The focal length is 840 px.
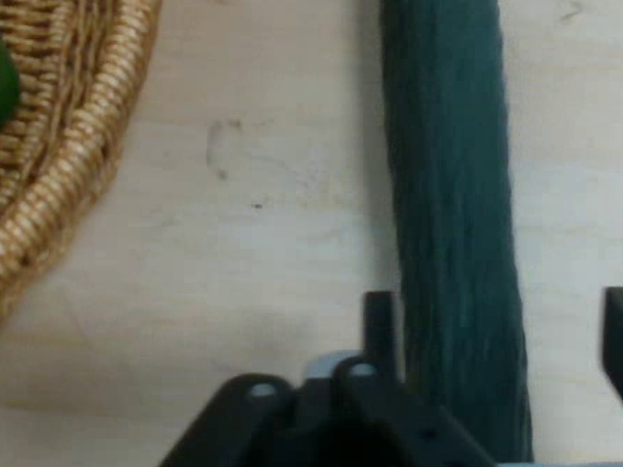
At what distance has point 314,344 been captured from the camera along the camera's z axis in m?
0.263

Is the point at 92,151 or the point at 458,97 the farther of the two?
the point at 458,97

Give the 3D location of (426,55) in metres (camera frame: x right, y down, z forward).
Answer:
(0.036, -0.055, 0.259)

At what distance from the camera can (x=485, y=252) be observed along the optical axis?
24.1 centimetres

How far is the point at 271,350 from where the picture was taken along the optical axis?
0.263 meters

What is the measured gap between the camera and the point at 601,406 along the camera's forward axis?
0.835 feet

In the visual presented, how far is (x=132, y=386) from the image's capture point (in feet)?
0.854

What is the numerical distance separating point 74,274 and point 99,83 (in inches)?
3.31

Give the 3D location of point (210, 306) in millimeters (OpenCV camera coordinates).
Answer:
(-32, 23, 268)

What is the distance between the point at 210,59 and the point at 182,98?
0.057 ft

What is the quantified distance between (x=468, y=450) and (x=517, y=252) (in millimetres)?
168

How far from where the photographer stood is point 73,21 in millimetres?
290

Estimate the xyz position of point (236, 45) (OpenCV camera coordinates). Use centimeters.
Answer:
(-2.6, -6.6, 29.7)

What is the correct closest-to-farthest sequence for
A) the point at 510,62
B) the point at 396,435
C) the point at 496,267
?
the point at 396,435 → the point at 496,267 → the point at 510,62

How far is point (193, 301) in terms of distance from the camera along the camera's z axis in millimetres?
269

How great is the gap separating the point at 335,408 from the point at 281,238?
138mm

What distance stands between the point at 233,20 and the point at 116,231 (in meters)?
0.086

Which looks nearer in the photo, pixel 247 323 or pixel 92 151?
pixel 92 151

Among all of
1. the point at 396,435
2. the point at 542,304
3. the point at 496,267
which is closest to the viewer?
the point at 396,435

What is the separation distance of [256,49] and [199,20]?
0.023m

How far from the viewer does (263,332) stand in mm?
265

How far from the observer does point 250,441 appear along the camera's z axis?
0.412ft

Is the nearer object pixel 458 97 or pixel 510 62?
pixel 458 97
